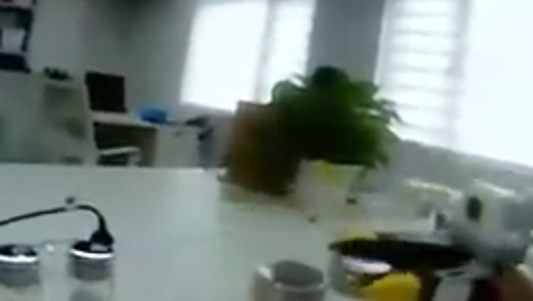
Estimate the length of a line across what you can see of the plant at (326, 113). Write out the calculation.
Actual size ≈ 34.2 cm
Edges: (268, 106), (393, 123)
Apparent size = sqrt((393 - 268)^2 + (123 - 106)^2) = 126 px
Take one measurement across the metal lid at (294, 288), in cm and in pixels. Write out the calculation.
Actual size ≈ 5.1 cm
Edges: (251, 288), (324, 288)
Apparent size = 324 - 251 = 73 px
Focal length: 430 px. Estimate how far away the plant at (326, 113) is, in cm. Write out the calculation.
Depth = focal length * actual size / apparent size = 430 * 34.2 / 126 = 116.7 cm
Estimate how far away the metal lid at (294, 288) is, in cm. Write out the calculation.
Depth = focal length * actual size / apparent size = 430 * 5.1 / 73 = 30.0 cm
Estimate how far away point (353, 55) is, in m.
3.025
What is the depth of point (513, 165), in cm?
212.8
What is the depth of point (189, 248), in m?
0.691
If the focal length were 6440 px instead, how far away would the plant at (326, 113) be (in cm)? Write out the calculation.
Depth = focal length * actual size / apparent size = 6440 * 34.2 / 126 = 1748.0 cm
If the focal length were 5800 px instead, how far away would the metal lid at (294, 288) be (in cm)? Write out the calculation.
Depth = focal length * actual size / apparent size = 5800 * 5.1 / 73 = 405.2 cm
